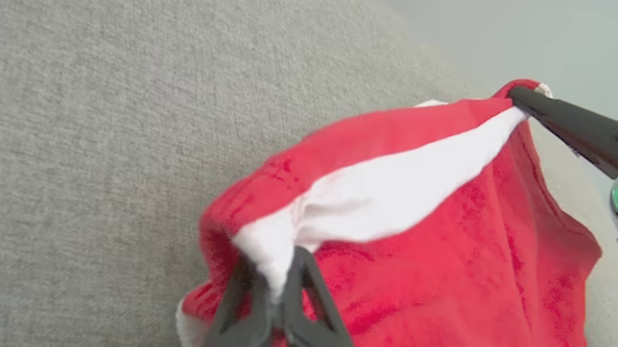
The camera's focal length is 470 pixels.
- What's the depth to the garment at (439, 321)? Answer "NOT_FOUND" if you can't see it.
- 183 mm
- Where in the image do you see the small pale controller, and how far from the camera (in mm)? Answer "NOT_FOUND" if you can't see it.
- NOT_FOUND
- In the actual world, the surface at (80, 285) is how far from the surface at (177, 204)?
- 41 mm
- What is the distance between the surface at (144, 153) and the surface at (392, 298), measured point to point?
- 105 mm
